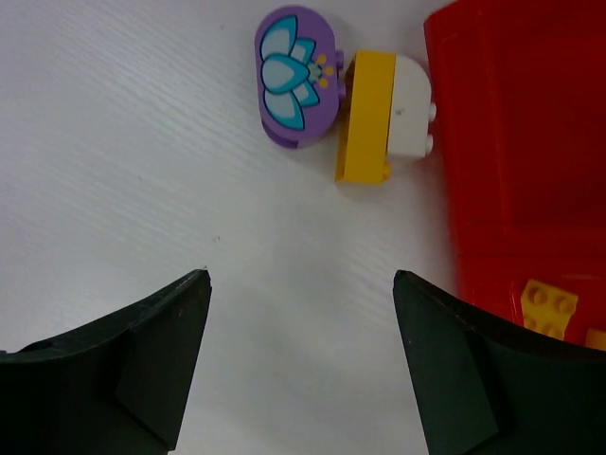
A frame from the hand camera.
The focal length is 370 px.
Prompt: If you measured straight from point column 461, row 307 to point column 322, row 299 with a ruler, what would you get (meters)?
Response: The distance is about 0.120 m.

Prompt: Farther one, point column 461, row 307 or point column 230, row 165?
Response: Farther: point column 230, row 165

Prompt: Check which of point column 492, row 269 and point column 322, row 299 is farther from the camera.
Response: Point column 322, row 299, by depth.

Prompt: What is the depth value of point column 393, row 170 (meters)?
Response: The camera is 0.212 m from point column 393, row 170.

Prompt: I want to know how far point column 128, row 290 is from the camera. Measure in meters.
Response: About 0.206 m.

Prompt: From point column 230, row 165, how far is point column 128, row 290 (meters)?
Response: 0.090 m or so.

